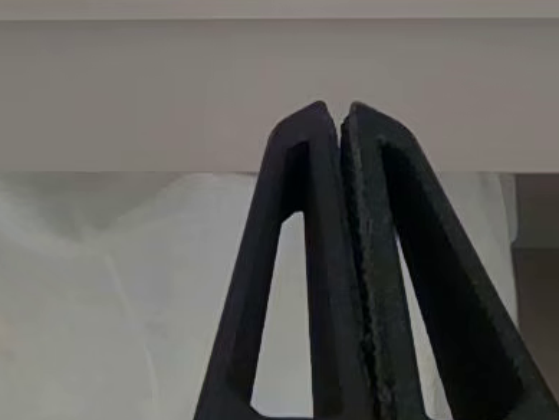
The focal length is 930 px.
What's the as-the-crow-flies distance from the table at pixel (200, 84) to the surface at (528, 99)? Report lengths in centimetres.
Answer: 14.4 cm
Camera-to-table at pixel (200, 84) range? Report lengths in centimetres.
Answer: 40.0 cm
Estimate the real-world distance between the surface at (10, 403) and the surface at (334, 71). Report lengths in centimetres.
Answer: 41.3 cm
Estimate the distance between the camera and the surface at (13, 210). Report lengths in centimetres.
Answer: 59.6 cm
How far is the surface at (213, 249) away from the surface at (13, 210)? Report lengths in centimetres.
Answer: 13.3 cm
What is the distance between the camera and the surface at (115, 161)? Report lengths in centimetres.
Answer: 43.5 cm
